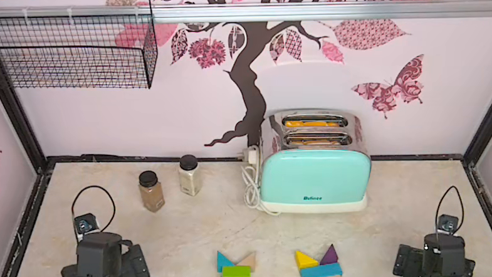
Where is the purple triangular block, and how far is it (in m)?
(329, 257), 1.011 m
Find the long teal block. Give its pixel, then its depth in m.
(333, 270), 1.019 m
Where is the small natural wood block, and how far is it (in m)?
(249, 261), 1.020 m
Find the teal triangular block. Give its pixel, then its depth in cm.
(222, 262), 102.0 cm
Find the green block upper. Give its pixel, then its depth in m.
(228, 273), 1.016 m
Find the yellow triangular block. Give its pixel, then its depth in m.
(301, 261), 1.008 m
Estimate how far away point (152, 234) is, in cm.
109.5
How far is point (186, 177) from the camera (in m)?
1.113
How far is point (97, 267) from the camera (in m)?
0.643
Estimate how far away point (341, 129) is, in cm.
104.2
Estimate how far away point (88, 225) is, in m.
0.749
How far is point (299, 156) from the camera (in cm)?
99.3
